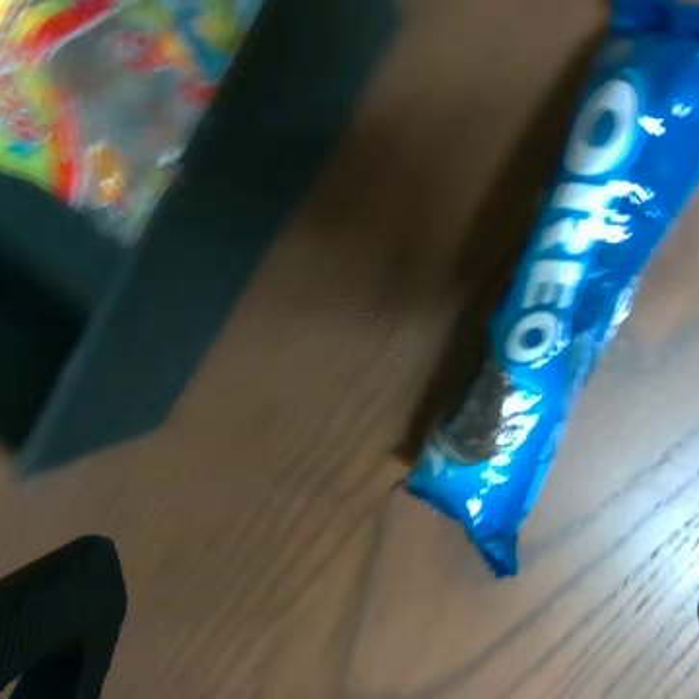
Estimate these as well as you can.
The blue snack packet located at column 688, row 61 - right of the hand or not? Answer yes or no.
Yes.
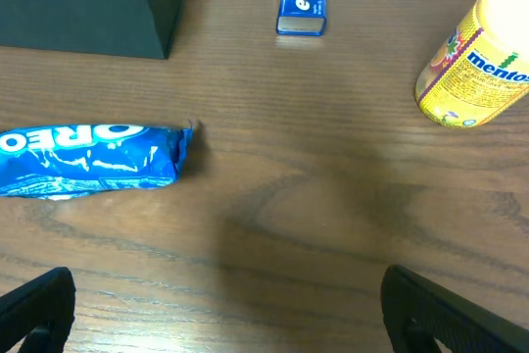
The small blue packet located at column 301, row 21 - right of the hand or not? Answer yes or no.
Yes.
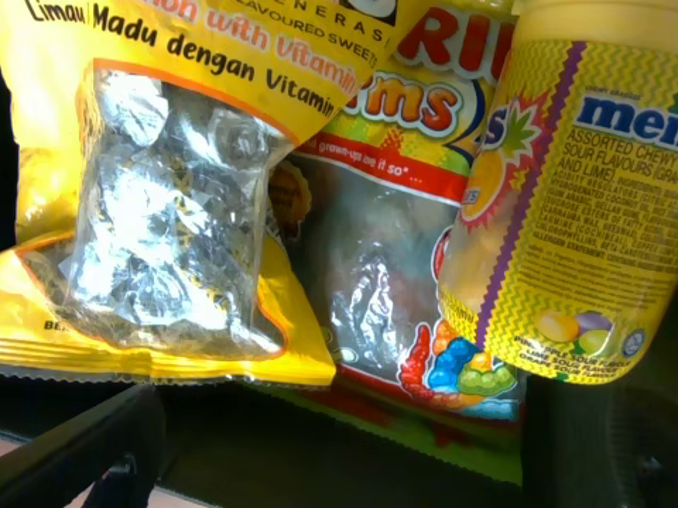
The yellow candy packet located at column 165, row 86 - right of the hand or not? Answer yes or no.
No.
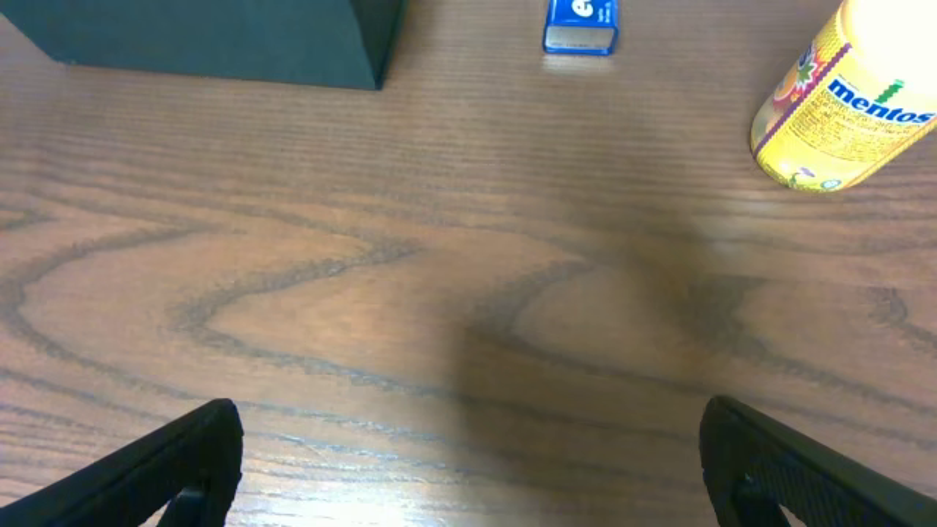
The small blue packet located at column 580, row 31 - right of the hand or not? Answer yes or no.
Yes.
